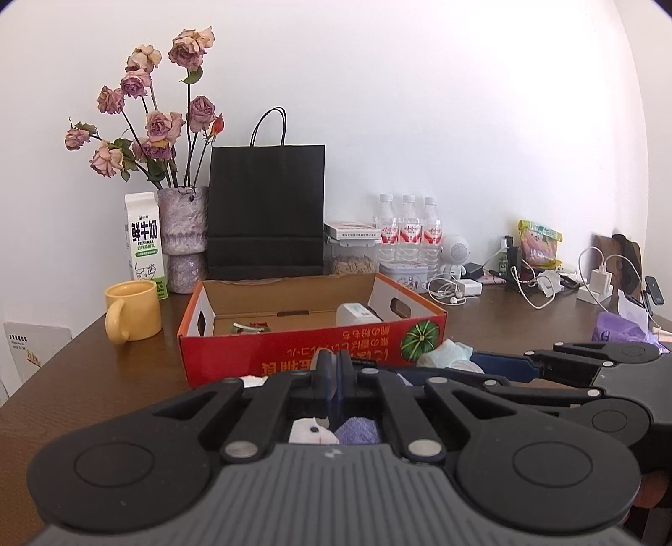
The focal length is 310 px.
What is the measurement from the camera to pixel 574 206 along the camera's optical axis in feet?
2.913

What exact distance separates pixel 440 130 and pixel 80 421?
37.99 inches

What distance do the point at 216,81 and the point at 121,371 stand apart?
70.8 centimetres

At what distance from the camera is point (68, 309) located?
2.389 ft

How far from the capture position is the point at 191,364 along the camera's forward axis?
311mm

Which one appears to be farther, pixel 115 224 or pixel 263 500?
pixel 115 224

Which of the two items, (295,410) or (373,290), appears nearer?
(295,410)

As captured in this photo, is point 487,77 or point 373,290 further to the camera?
point 487,77

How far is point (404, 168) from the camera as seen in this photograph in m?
0.778

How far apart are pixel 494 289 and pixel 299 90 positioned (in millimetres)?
735

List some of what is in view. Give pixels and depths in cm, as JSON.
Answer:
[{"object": "yellow mug", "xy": [132, 311], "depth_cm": 41.2}, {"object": "black paper bag", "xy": [266, 210], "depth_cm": 65.4}, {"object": "milk carton", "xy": [144, 243], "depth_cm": 57.4}, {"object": "small white speaker", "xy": [455, 252], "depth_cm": 78.6}]

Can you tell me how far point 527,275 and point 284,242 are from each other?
0.700 m

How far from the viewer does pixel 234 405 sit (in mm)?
83

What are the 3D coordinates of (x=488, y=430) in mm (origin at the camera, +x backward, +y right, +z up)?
(-61, 36, -35)

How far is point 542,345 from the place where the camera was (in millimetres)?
443

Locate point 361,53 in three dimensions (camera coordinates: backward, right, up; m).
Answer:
(-0.680, 0.073, 0.612)

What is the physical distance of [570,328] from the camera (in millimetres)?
508

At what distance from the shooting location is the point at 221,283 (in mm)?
520
